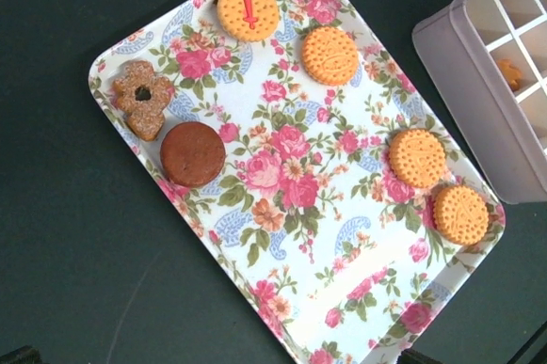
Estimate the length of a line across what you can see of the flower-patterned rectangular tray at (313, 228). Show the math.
True size ≈ 29.6 cm
Edge pixels: (184, 2), (428, 324)
Size in the image = √((428 - 184)² + (324 - 2)²) = 404 px
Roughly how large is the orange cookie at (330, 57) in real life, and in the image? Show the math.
True size ≈ 4.8 cm
Edge pixels: (330, 26), (330, 85)
Size in the image = 85 - 26 = 59 px
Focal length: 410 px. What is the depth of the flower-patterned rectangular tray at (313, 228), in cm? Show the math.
Depth = focal length × true size / size in the image = 410 × 29.6 / 404 = 30.0 cm
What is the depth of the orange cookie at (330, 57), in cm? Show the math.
Depth = focal length × true size / size in the image = 410 × 4.8 / 59 = 33.4 cm
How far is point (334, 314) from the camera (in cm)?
29.6
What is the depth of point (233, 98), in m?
0.306
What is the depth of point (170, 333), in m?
0.269
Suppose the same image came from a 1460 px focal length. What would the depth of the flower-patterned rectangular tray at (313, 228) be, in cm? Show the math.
Depth = focal length × true size / size in the image = 1460 × 29.6 / 404 = 107.0 cm
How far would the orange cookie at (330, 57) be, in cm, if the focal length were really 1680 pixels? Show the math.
Depth = focal length × true size / size in the image = 1680 × 4.8 / 59 = 136.7 cm
